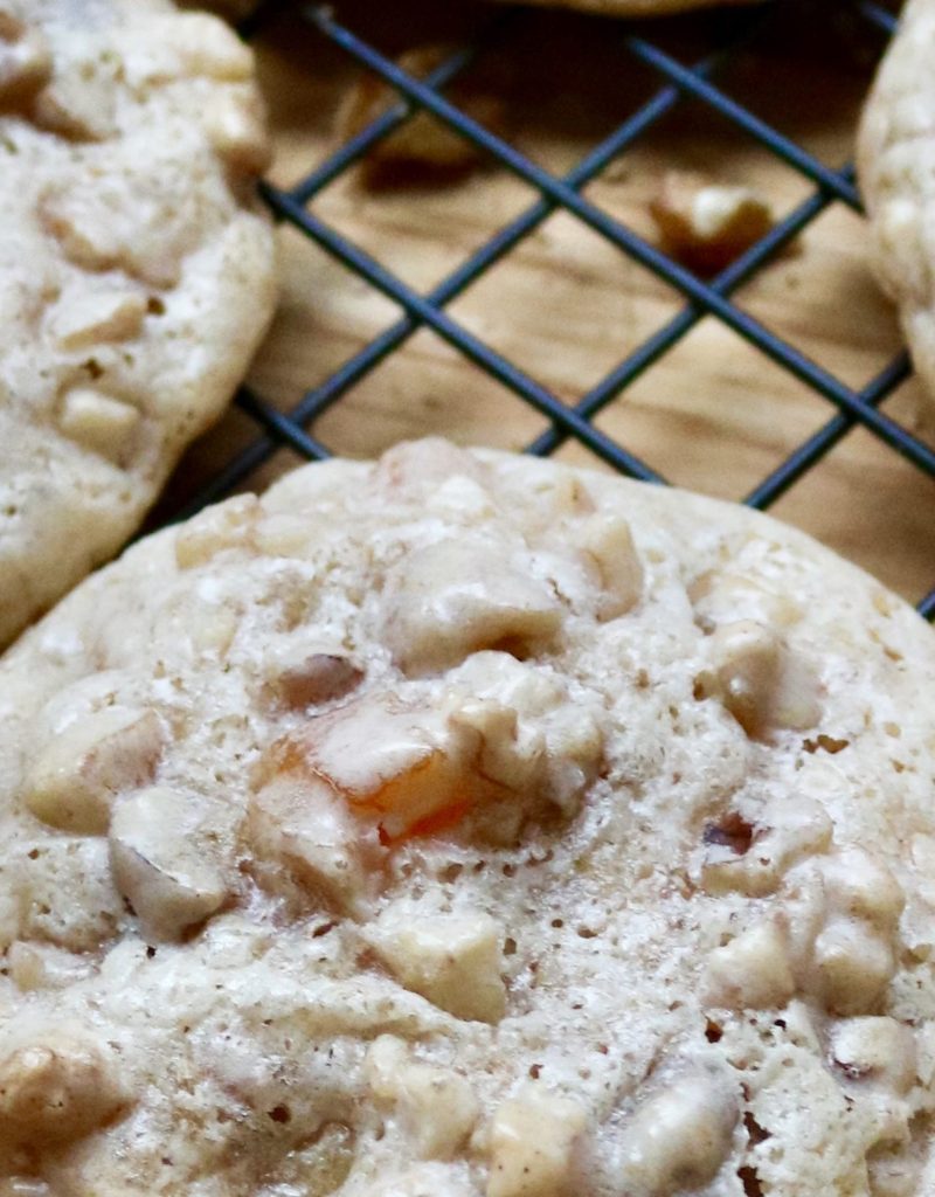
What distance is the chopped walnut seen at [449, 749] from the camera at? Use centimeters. 15.7
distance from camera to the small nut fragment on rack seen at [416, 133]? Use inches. 9.3
